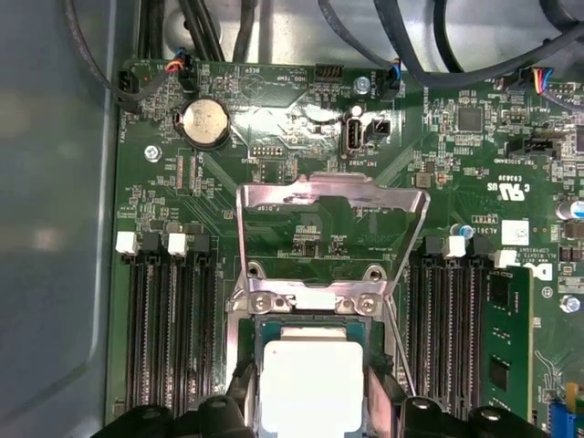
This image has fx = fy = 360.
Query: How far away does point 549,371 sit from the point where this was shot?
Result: 168 millimeters
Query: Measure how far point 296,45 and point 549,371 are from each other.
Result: 200 millimeters
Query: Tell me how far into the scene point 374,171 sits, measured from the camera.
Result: 168 millimeters
